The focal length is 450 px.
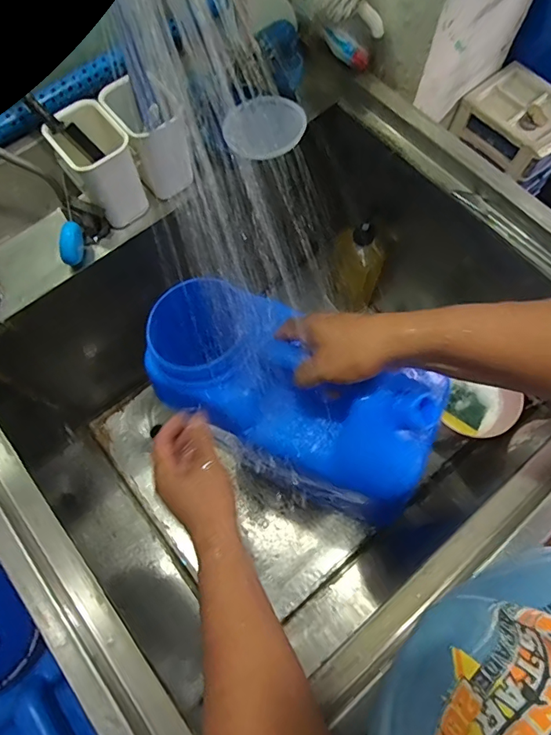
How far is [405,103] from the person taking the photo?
0.61 metres

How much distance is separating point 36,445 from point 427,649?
0.65m

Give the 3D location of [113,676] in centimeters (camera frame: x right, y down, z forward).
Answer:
(-14.9, 28.2, 41.0)

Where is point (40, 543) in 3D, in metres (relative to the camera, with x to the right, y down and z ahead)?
(-0.239, 0.180, 0.457)

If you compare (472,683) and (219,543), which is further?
(219,543)

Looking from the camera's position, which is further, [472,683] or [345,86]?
[345,86]

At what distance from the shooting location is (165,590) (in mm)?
790

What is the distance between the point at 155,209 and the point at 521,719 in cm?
61.5

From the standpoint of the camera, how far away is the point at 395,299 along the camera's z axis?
931 millimetres

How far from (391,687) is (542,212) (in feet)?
1.76

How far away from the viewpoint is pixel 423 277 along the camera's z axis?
0.89 metres

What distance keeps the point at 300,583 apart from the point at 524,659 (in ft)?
1.84

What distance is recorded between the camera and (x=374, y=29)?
0.59 metres

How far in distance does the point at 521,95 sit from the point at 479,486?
692 millimetres

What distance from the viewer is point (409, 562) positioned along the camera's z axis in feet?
2.69

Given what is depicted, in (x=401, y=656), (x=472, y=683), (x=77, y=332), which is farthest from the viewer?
(x=77, y=332)

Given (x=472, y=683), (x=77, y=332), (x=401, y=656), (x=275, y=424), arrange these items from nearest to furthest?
1. (x=472, y=683)
2. (x=401, y=656)
3. (x=275, y=424)
4. (x=77, y=332)

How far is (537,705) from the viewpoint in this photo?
0.851 ft

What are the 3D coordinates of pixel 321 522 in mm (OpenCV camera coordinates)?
(85, 289, 833)

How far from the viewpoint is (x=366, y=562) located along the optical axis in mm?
819

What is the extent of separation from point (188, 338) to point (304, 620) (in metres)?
0.58

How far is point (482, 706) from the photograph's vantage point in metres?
0.28

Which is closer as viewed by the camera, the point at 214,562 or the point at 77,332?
the point at 214,562
